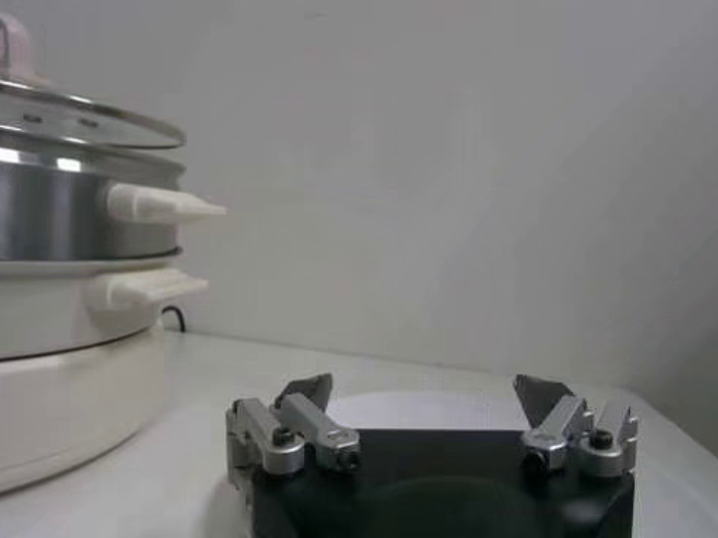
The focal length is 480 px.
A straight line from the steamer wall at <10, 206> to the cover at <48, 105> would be six centimetres long.
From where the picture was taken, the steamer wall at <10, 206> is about twenty-eight centimetres away.
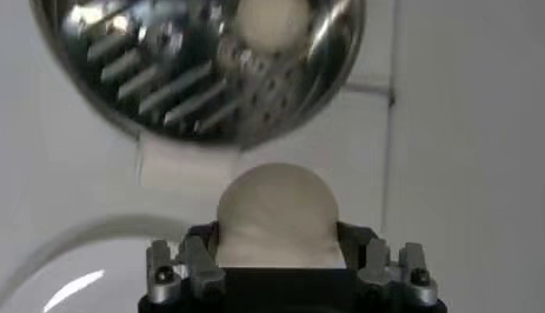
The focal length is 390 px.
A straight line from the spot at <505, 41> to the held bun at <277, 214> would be sixty-five centimetres long.
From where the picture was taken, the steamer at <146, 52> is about thirty-eight centimetres away.
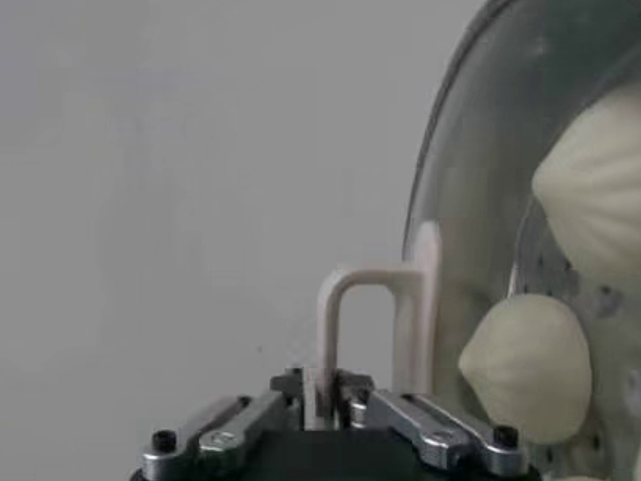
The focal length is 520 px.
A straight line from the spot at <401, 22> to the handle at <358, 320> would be thirty-one centimetres long.
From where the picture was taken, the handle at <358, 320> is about fifty-four centimetres away.
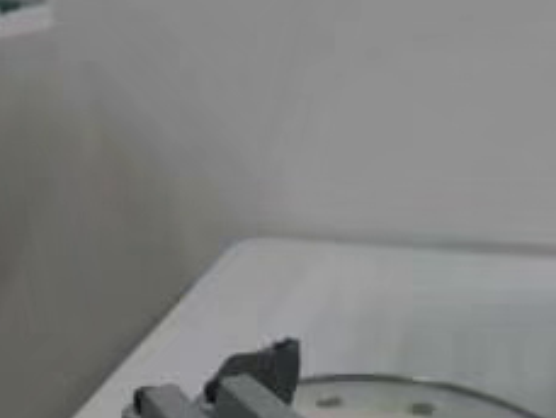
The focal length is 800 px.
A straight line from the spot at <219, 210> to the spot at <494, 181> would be twenty-five centimetres long.
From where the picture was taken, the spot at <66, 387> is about eighty-eight centimetres away.
